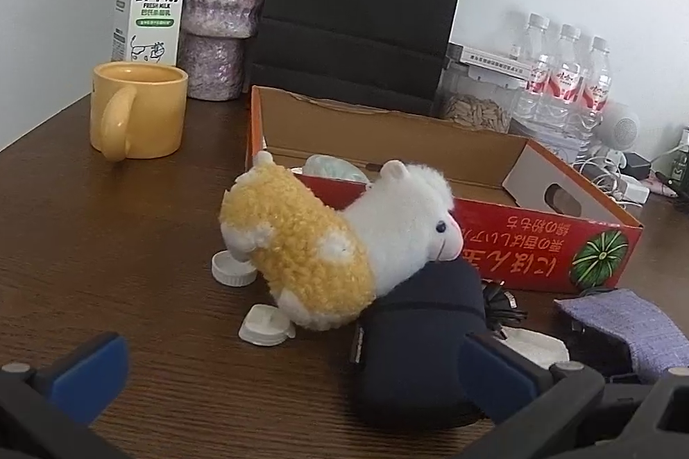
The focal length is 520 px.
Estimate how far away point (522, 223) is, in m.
0.352
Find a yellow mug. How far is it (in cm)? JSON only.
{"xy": [136, 97], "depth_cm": 45.0}
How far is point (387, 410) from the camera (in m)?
0.228
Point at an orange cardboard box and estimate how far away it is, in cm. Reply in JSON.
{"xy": [537, 225], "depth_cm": 35.4}
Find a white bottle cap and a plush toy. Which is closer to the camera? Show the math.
White bottle cap: pixel (232, 272), depth ≈ 32.5 cm
Plush toy: pixel (325, 263), depth ≈ 26.7 cm
Compare the depths: 26.7 < 32.5
Closer: plush toy
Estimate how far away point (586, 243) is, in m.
0.365
